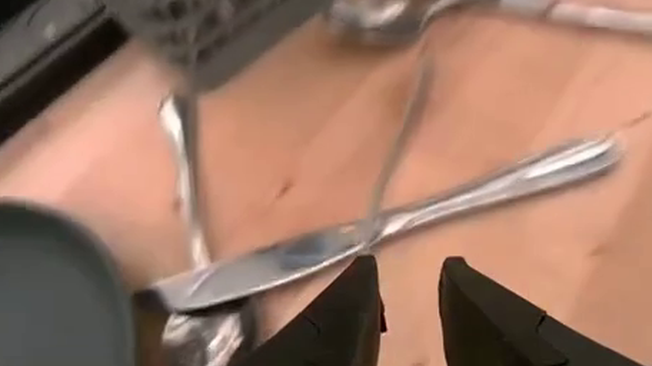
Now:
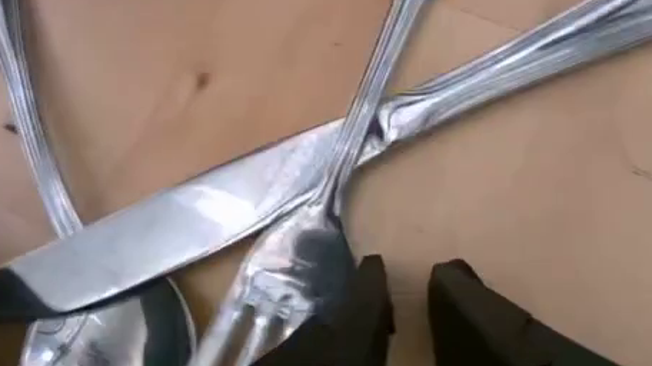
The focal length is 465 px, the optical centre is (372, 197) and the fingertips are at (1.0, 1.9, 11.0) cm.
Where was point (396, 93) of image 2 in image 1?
[390, 210]
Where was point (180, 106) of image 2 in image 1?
[270, 201]
